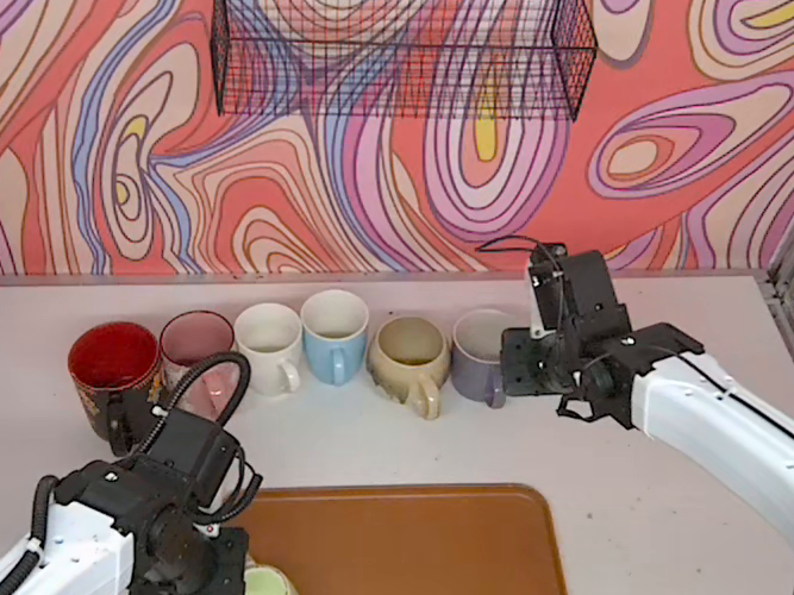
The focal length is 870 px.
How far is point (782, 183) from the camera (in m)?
1.17
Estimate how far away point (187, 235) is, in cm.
121.2
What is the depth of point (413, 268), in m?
1.27
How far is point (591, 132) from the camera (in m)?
1.10
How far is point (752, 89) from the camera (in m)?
1.05
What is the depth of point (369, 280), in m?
1.27
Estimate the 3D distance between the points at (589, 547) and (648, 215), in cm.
49.0
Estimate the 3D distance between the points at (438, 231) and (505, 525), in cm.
44.1
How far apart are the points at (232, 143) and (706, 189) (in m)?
0.63
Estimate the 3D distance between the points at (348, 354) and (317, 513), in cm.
19.2
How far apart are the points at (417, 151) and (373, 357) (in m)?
0.28
